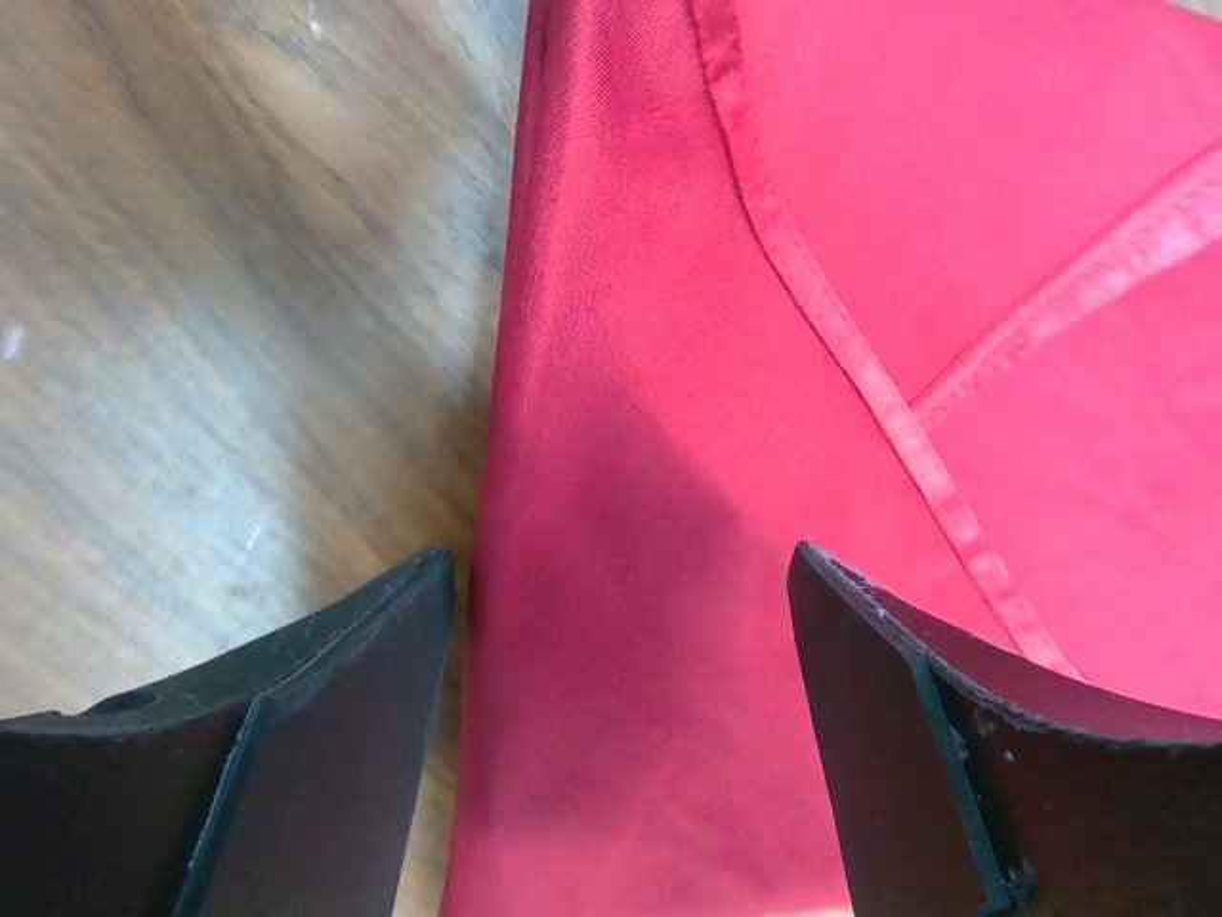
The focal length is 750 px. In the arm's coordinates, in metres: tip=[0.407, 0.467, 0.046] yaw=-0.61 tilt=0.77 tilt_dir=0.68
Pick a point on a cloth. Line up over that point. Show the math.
Cloth: pixel (863, 272)
Spot straight below the gripper: (596, 537)
Error right in the picture: about 0.061 m
Error up in the picture: about 0.059 m
Picture right, in the arm's axes = (cos(yaw), sin(yaw)) = (cos(-0.61), sin(-0.61)) = (0.820, -0.573)
Picture up, in the arm's axes = (-sin(yaw), cos(yaw)) = (0.573, 0.820)
Move = error right * picture right + error up * picture up = 0.061 * (0.820, -0.573) + 0.059 * (0.573, 0.820) = (0.084, 0.013) m
New position = tip + move = (0.407, 0.467) + (0.084, 0.013) = (0.491, 0.480) m
Length of the move = sqrt(0.084^2 + 0.013^2) = 0.085 m
Lined up already (within 0.02 m)? 0.085 >= 0.02, so no
